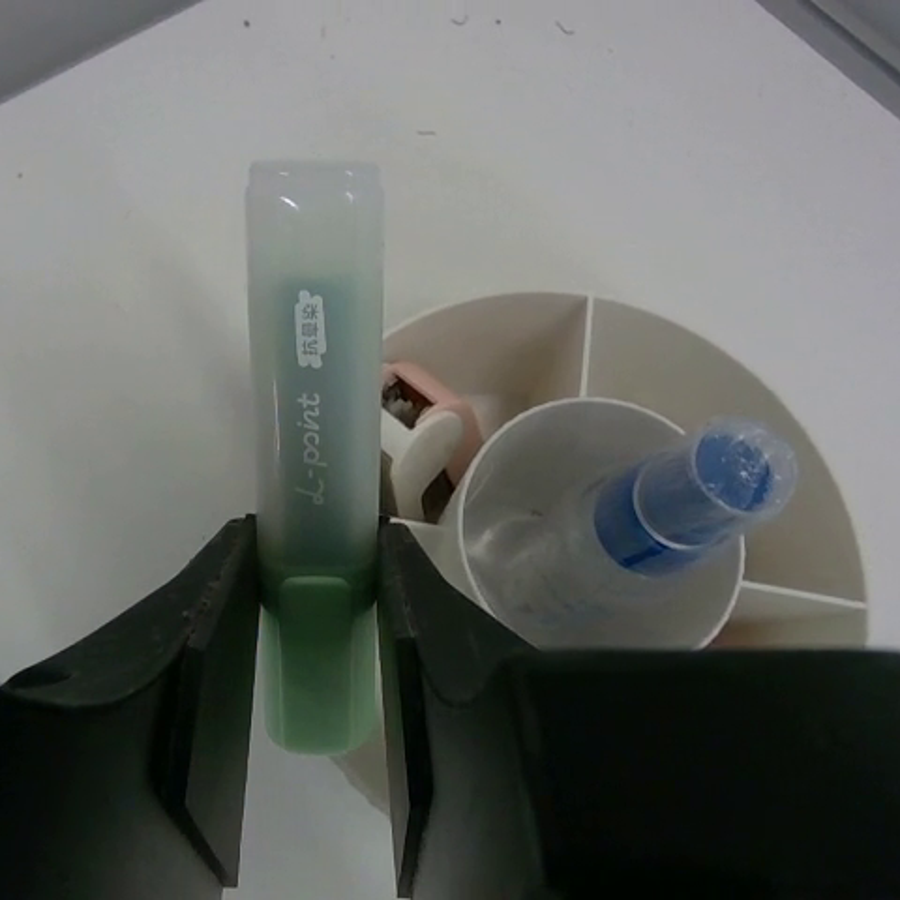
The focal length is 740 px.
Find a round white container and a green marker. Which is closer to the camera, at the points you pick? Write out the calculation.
Round white container: pixel (683, 359), depth ≈ 20.6 cm
Green marker: pixel (312, 432), depth ≈ 12.8 cm
Comparison: 12.8 < 20.6
Closer to the camera: green marker
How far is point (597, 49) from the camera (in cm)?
36.5
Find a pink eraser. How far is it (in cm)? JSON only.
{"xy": [424, 398], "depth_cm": 19.9}
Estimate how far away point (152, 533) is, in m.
0.275
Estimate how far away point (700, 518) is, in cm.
12.6
